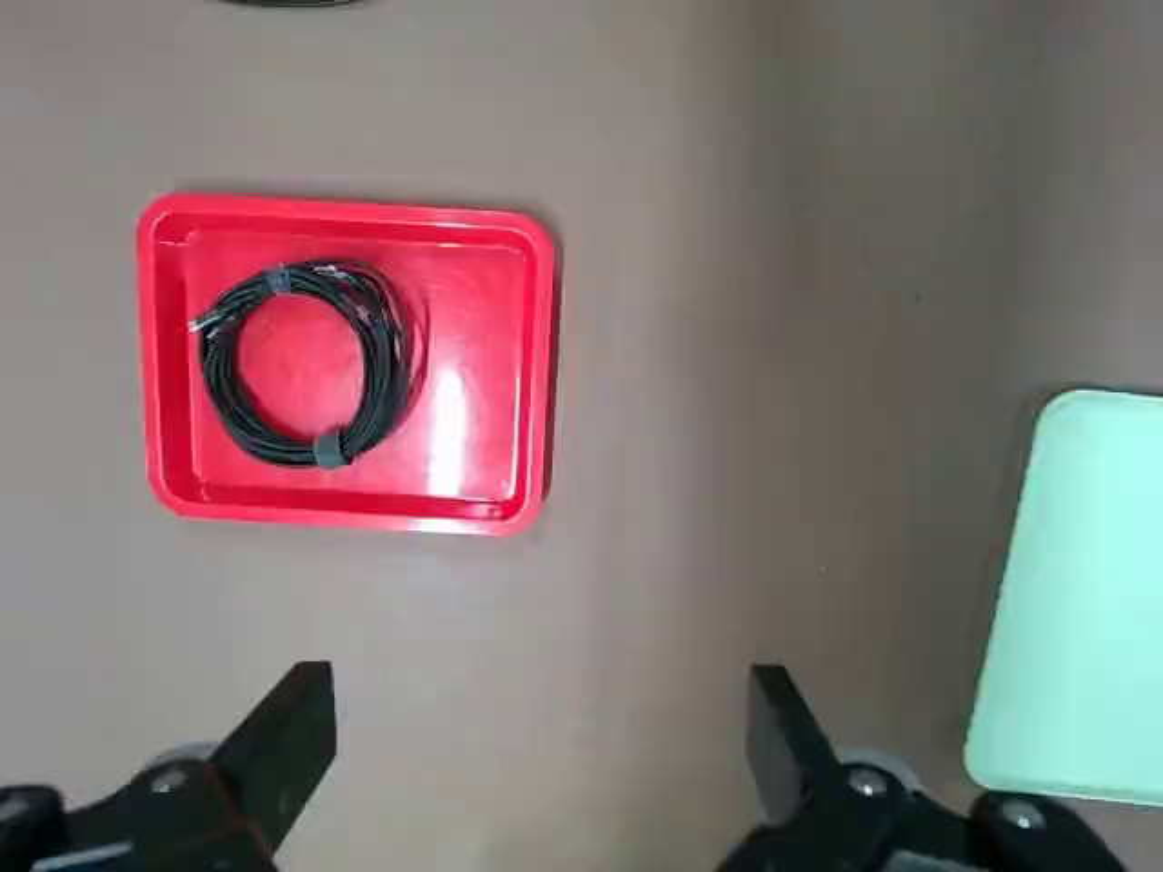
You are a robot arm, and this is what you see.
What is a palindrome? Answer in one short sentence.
A palindrome is a word or phrase that reads the same forwards and backwards.
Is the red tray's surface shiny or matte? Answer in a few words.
Shiny, with a bright reflection
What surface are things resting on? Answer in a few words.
A plain brownish-grey surface
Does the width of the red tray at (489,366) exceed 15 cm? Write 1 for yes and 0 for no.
1
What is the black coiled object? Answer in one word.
Cable
